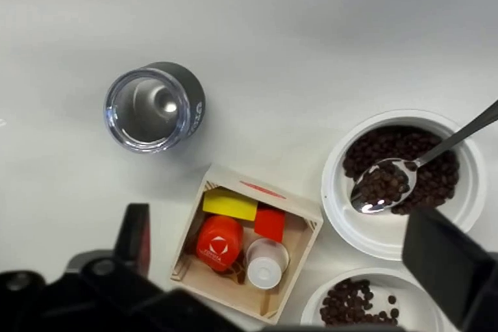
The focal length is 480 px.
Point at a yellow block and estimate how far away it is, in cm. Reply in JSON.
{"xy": [224, 202], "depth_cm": 53.8}
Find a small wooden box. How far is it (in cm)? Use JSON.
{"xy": [258, 303], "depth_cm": 54.9}
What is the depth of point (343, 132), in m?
0.529
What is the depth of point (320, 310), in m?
0.578
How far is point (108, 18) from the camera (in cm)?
55.7
